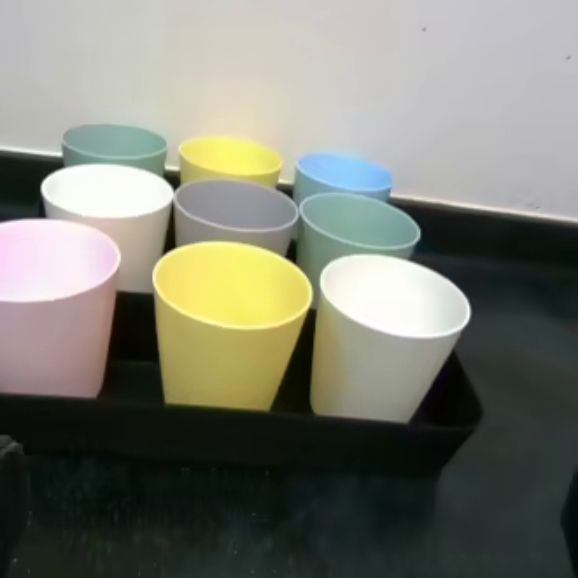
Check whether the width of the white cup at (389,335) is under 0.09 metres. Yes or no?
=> yes
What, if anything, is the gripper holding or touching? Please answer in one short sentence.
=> The gripper does not appear to be holding or touching anything.
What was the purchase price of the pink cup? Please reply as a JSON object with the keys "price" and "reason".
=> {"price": null, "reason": "The price of the pink cup cannot be determined from the photo."}
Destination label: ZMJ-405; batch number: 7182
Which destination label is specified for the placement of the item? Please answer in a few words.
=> Destination label ZMJ-405.
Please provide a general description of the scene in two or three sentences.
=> Several plastic cups in pastel and bright colours, including pink, yellow, white, green, grey and blue, are arranged in rows in a black tray. The tray rests on a dark surface in front of a plain, light-coloured wall.
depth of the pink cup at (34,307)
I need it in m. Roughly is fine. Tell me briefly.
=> Somewhere near 0.24 metres.
